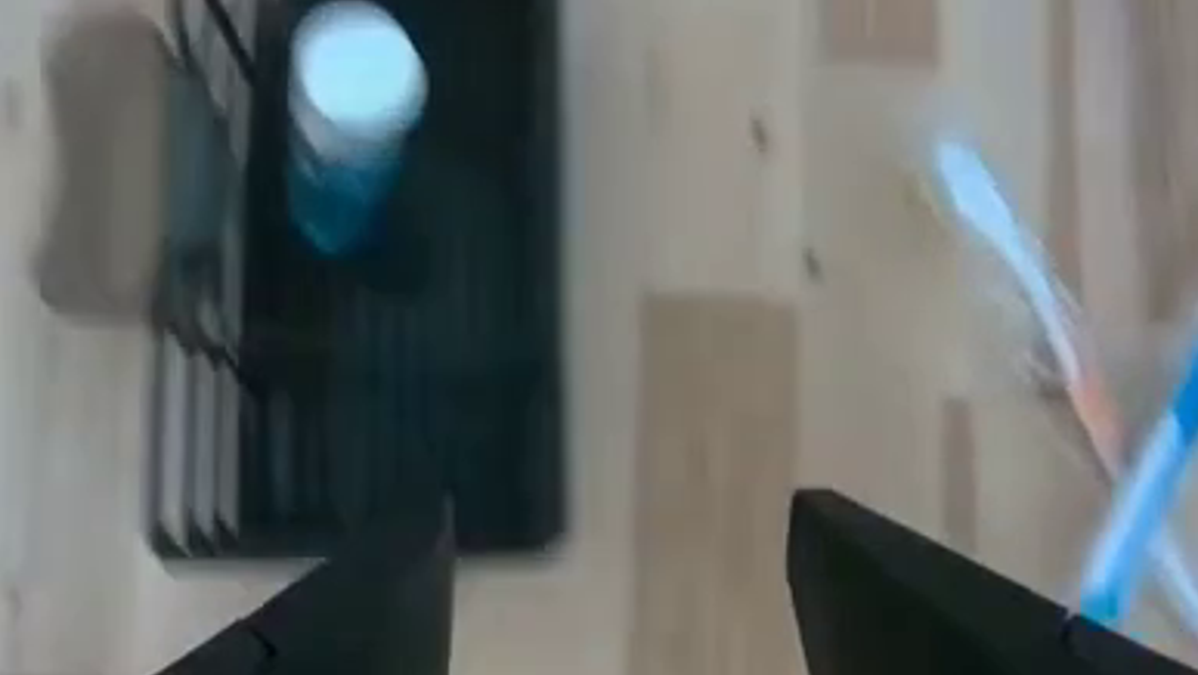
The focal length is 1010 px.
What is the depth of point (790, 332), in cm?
29.1
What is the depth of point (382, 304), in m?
0.278
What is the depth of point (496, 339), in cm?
28.0
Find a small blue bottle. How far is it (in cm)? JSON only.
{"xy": [360, 69], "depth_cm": 19.4}
